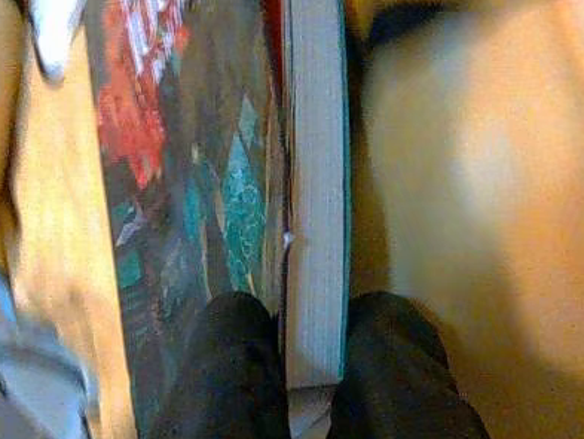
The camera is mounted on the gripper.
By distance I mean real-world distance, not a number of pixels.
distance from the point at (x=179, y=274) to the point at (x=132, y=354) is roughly 6 cm
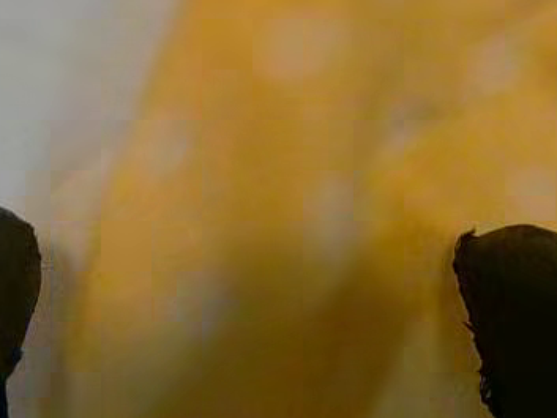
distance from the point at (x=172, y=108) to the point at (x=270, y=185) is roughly 2 cm
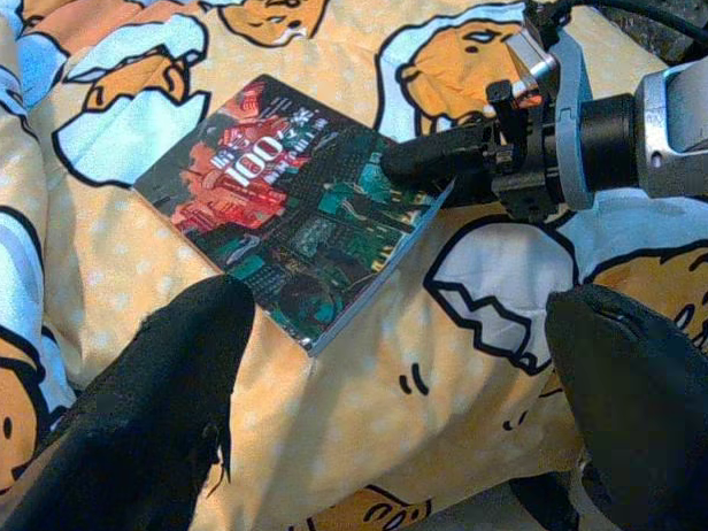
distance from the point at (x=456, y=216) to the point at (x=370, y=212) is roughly 6 cm
